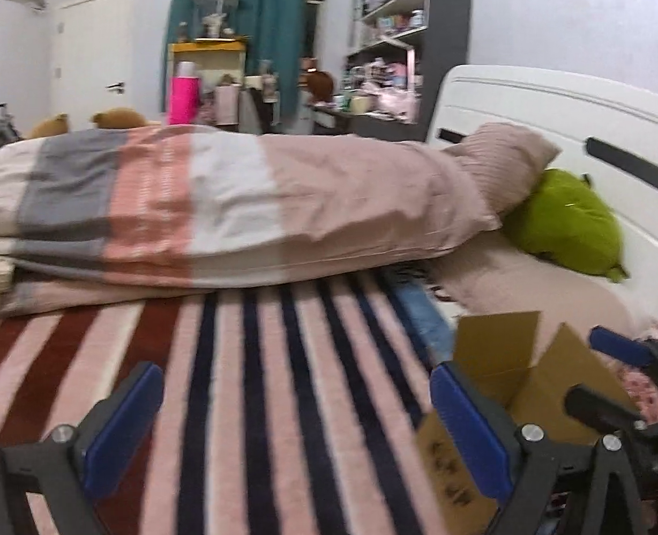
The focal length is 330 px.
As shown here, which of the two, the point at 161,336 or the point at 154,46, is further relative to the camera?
the point at 154,46

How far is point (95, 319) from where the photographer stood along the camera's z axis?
1.440ft

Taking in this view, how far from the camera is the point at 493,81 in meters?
1.025

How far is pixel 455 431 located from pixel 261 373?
37.1cm

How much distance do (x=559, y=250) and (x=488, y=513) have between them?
62.4 centimetres

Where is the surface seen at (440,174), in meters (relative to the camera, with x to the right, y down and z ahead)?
(0.230, -0.187, 0.624)

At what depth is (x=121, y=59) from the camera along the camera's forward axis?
2088mm

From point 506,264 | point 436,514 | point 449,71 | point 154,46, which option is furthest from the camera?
point 154,46

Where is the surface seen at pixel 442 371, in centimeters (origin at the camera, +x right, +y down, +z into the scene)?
(4.0, 3.5, 10.5)

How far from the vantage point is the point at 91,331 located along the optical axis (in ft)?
1.355

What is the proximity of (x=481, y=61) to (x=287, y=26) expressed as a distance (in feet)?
6.024

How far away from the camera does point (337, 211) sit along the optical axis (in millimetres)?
592

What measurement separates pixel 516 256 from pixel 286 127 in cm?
250.4

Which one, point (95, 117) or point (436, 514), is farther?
point (95, 117)

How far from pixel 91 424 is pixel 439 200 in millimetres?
648

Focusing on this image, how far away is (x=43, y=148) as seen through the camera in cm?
45.2

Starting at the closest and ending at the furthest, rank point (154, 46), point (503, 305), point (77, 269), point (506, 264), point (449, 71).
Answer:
1. point (77, 269)
2. point (503, 305)
3. point (506, 264)
4. point (449, 71)
5. point (154, 46)

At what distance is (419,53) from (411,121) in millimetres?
416

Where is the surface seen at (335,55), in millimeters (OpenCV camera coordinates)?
(101, -1937, 2560)

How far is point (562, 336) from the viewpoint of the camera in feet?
0.981

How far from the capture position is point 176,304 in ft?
1.711

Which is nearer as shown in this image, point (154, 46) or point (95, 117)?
point (95, 117)

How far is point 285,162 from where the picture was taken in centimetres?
64.1
